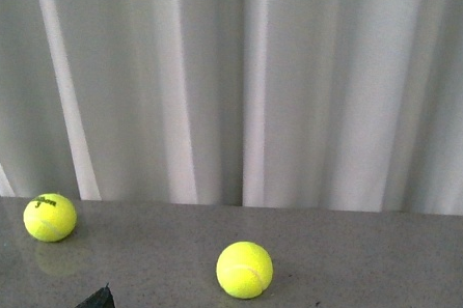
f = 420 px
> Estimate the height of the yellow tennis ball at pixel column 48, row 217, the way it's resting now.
6.5 cm
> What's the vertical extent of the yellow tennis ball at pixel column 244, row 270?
6.4 cm
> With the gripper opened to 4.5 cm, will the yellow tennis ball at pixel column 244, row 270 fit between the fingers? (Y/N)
N
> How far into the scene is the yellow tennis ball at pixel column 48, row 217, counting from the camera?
56.4 cm
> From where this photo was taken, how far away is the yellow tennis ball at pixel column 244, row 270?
46.8 cm
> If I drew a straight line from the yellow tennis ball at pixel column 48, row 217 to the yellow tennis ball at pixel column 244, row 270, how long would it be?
29.2 cm
